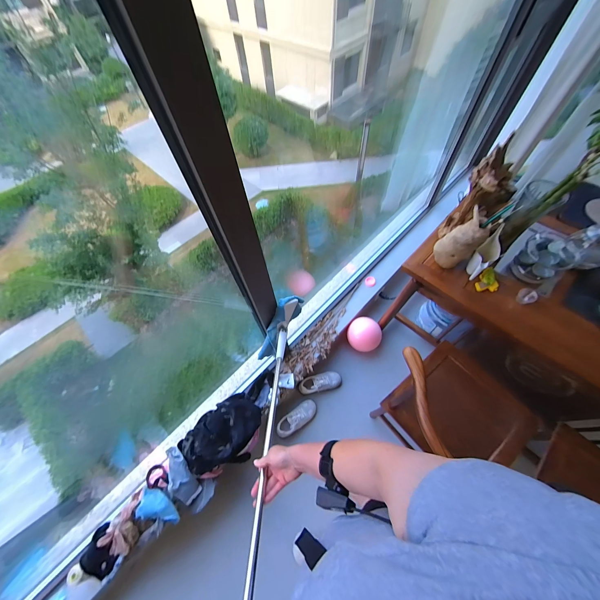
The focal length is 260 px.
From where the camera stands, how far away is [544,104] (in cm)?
107.6

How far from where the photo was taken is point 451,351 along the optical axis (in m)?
1.110

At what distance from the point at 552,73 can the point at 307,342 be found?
1.536 metres

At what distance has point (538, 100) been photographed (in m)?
1.068

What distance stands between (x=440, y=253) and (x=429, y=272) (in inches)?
3.34

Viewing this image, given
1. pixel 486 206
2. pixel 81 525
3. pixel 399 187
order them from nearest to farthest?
pixel 486 206 → pixel 81 525 → pixel 399 187

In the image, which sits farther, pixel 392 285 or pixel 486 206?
pixel 392 285

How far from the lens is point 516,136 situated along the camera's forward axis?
1208 mm

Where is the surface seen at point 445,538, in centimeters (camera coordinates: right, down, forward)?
(11.2, 18.4, 19.6)

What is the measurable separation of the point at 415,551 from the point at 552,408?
57.16 inches

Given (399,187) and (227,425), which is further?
(399,187)

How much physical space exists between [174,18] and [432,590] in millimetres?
612

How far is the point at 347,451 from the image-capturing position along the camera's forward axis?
46.8cm

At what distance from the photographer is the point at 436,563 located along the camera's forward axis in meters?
0.188

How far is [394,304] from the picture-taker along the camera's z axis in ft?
4.210

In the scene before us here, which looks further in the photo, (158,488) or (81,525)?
(81,525)

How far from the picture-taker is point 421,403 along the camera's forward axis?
0.707 m

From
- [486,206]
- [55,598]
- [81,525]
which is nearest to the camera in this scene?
[486,206]

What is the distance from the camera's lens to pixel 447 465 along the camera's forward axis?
0.270 metres

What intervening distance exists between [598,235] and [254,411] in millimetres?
1425

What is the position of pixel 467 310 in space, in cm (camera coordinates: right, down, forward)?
(63.1, 4.1, 96.3)

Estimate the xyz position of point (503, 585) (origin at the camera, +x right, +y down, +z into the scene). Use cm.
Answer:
(12.3, 17.2, 15.4)

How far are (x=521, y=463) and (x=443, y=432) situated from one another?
42.1 cm
